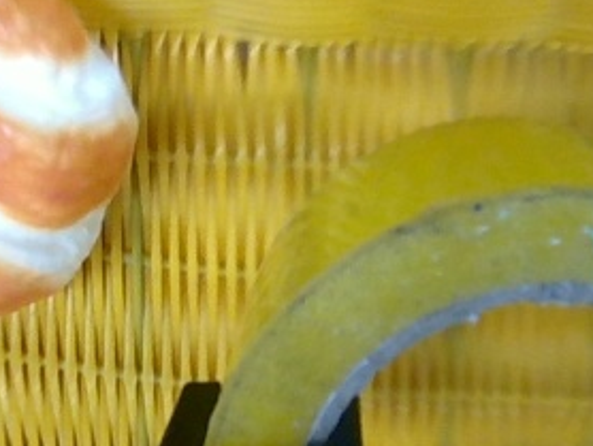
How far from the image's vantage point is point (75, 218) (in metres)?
0.197

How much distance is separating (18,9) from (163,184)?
7.0 centimetres

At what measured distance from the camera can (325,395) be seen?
13.1cm

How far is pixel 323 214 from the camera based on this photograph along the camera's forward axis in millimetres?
149

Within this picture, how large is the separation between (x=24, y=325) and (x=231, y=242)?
67 mm

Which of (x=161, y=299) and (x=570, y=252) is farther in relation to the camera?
(x=161, y=299)

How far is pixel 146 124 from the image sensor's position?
9.04 inches

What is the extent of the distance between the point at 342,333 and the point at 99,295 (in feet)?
0.437

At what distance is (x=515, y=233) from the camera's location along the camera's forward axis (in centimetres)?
12.0

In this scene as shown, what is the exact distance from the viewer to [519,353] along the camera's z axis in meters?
0.245

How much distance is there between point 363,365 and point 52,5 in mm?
110

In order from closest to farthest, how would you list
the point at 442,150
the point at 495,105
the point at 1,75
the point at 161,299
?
the point at 442,150 < the point at 1,75 < the point at 495,105 < the point at 161,299

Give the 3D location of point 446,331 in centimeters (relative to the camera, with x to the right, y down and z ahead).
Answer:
(4.4, 3.1, 24.4)

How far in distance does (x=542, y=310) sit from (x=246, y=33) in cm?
11.6

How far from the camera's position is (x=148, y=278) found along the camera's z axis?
244 mm

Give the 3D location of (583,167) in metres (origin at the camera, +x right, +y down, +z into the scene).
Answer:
(0.045, -0.009, 0.128)

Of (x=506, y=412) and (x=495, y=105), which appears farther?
(x=506, y=412)

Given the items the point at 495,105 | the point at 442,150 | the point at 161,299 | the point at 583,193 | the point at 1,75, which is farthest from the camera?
the point at 161,299

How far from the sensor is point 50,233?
0.197 metres

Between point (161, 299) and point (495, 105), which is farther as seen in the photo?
point (161, 299)

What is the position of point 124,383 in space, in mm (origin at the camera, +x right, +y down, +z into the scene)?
(-51, 47, 254)

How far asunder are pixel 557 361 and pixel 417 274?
139 mm

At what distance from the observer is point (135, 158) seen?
233mm
